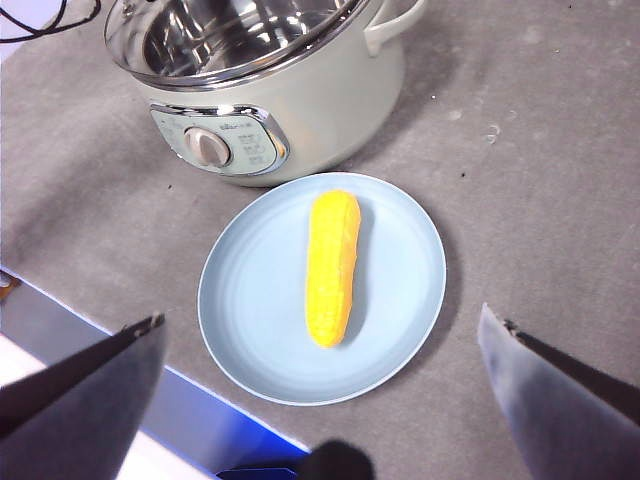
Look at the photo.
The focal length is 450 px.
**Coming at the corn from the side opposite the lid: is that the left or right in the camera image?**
right

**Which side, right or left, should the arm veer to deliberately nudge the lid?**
left

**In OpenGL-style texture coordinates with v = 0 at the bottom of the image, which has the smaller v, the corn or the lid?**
the corn

